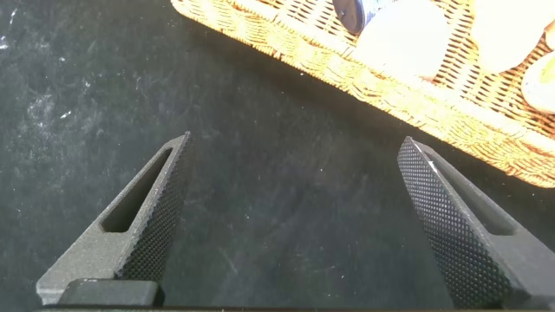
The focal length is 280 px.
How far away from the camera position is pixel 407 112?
0.233 meters

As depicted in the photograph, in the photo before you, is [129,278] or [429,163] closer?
[129,278]

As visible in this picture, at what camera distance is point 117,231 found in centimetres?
8.1

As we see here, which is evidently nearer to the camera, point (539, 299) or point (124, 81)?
point (539, 299)

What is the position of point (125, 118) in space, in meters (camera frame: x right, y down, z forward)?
(-0.142, -0.039, 0.265)

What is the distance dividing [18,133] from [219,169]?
202 millimetres

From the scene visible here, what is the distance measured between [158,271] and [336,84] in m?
0.212

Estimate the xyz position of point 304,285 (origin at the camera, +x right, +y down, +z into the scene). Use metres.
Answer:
(0.025, 0.107, 0.237)

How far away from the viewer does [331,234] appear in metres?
0.241

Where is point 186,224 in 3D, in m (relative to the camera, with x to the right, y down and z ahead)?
(-0.080, 0.058, 0.250)

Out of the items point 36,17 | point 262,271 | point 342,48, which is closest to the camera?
point 342,48

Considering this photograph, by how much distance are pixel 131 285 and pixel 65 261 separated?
0.81 inches

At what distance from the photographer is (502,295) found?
69mm

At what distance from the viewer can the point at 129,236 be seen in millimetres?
76

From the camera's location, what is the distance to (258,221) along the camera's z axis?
246 millimetres

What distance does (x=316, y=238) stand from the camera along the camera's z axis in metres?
0.241

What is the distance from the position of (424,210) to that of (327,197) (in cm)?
13.7

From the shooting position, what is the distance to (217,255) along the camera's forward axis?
0.802ft

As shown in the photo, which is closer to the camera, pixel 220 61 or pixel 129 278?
pixel 129 278

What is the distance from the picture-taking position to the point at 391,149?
0.814 feet

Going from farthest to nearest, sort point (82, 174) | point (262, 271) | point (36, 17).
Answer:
1. point (36, 17)
2. point (82, 174)
3. point (262, 271)

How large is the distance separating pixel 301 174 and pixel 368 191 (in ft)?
0.198

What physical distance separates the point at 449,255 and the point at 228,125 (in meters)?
0.205
